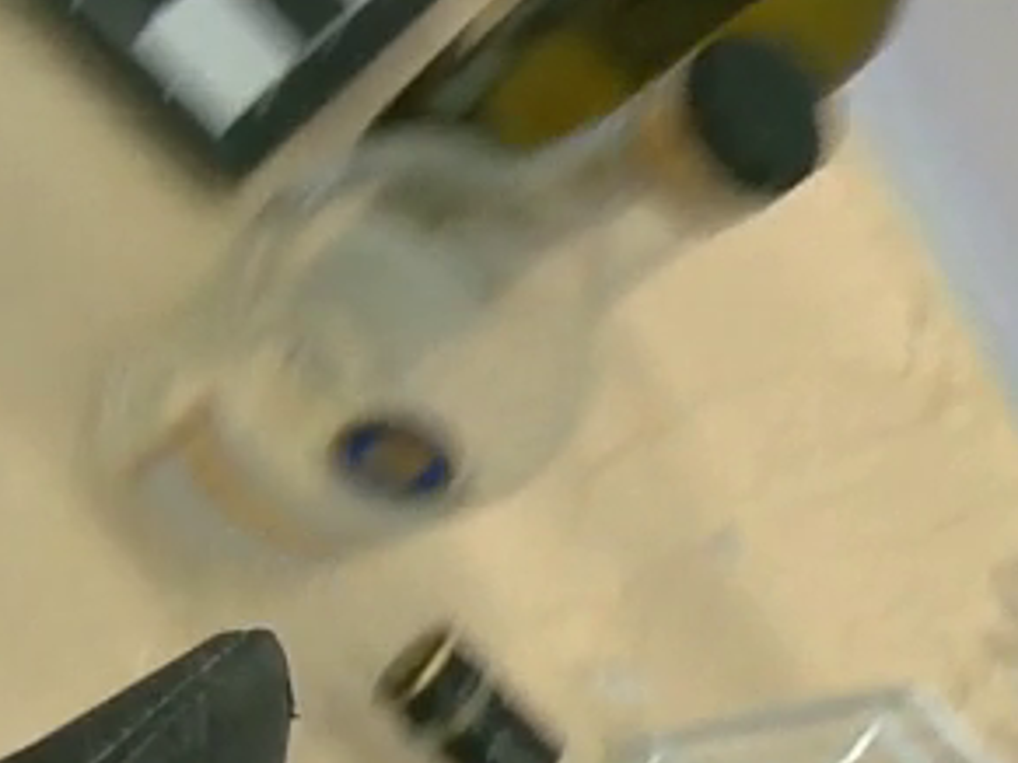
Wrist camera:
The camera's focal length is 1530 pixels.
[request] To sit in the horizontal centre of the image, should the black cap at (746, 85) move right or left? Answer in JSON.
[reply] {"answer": "left"}
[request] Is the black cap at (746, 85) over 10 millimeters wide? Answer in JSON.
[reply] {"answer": true}
